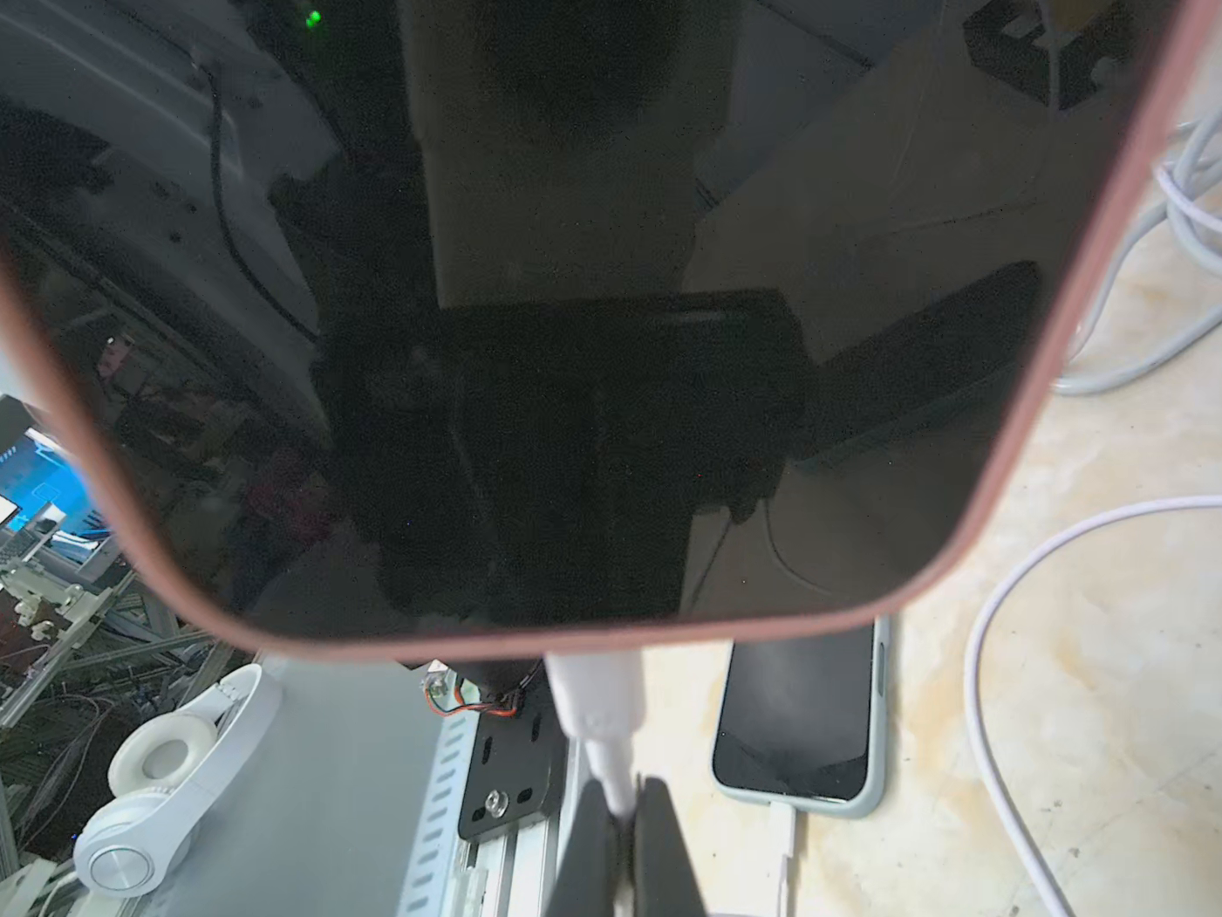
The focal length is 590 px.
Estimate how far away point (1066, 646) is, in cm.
20.2
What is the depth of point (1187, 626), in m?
0.185
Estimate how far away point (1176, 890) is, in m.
0.154
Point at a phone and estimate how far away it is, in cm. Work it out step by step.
Pixel: (802, 715)
Opposite edges: (719, 712), (886, 718)
Apparent span = √((886 - 719)² + (718 - 712)²) = 167 px
True span ≈ 7.1 cm
Depth = focal length · true span / apparent span = 590 · 7.1 / 167 = 25.1 cm
